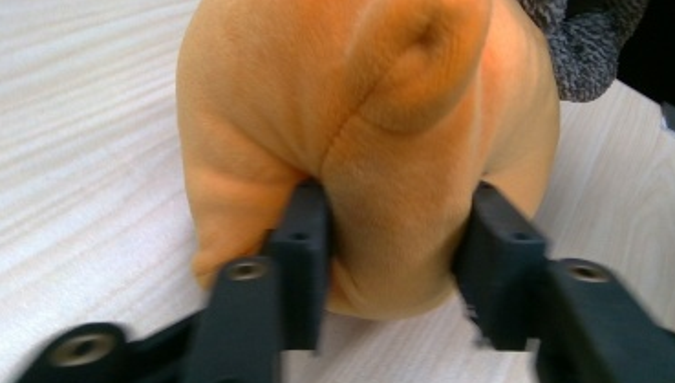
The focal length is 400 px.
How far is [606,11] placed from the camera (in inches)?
4.95

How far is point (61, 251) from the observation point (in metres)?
0.140

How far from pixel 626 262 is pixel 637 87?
262 mm

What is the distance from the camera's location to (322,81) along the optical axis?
0.072 metres

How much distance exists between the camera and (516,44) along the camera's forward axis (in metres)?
0.079

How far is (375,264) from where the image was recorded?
0.087m

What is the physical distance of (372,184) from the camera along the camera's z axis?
0.078m

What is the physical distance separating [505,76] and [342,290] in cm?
5.8

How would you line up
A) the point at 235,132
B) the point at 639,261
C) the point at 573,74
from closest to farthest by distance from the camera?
the point at 235,132
the point at 573,74
the point at 639,261

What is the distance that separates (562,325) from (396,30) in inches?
2.08

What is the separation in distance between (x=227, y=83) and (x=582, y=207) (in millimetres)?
220

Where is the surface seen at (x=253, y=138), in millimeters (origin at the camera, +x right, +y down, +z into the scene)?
(-19, -12, 91)

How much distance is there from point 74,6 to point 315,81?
220 millimetres

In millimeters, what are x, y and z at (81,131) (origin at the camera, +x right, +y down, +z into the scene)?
(-108, -26, 172)

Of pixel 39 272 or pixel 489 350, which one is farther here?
pixel 489 350

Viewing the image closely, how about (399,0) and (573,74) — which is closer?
(399,0)

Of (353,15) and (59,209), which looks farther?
(59,209)

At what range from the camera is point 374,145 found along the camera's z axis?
7.4cm

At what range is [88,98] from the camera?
184 mm

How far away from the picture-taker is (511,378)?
0.150 metres

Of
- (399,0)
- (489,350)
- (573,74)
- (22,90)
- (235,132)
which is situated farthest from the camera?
(22,90)

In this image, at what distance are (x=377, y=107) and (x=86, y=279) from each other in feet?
0.396

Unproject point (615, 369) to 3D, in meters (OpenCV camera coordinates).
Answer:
(0.033, 0.021, 0.046)
